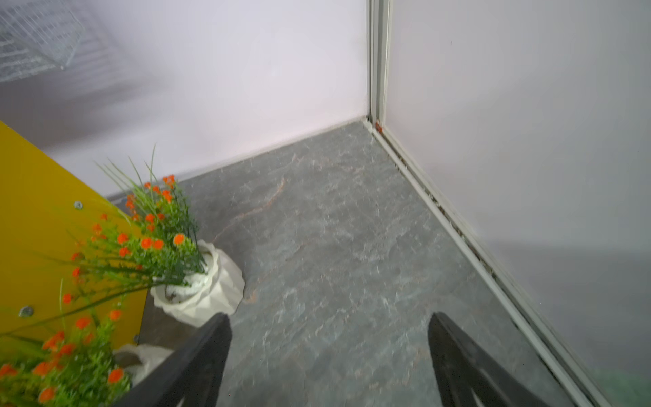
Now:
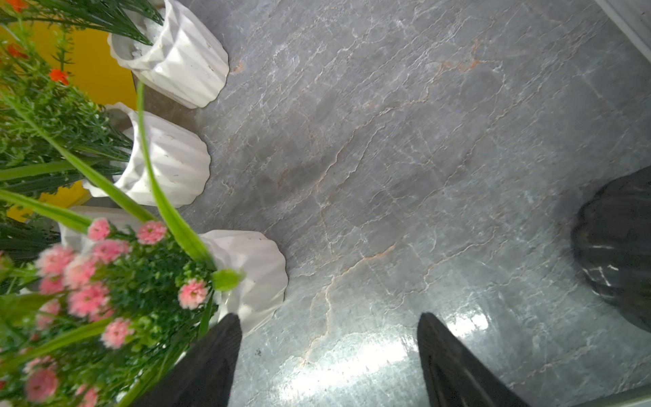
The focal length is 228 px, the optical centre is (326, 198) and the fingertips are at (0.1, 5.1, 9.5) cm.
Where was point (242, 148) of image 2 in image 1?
[234, 390]
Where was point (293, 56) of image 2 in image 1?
[300, 302]
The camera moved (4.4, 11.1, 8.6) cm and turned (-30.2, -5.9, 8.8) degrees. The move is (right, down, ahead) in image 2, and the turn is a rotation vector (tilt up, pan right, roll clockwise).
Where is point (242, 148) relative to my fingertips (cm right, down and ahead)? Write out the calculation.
Same point in image 1: (234, 390)
Lens distortion: small, but non-square pixels can throw off triangulation
Depth: about 26.7 cm
Right of the camera: about -9.9 cm
Down from the camera: about -5.4 cm
Offset = (right, down, depth) - fingertips = (-9.9, -5.4, 26.7) - (0.1, 5.1, 9.5) = (-10.0, -10.5, 17.2) cm
Would closing now pinch that exact spot? no
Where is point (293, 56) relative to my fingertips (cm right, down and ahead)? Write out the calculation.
Same point in image 1: (300, 302)
Lens distortion: small, but non-square pixels can throw off triangulation
Depth: about 26.2 cm
Right of the camera: about -3.8 cm
Down from the camera: about -15.2 cm
Offset = (right, down, depth) - fingertips = (-3.8, -15.2, 26.2) - (0.1, 5.1, 9.5) = (-3.9, -20.3, 16.7) cm
Would closing now pinch that exact spot? no
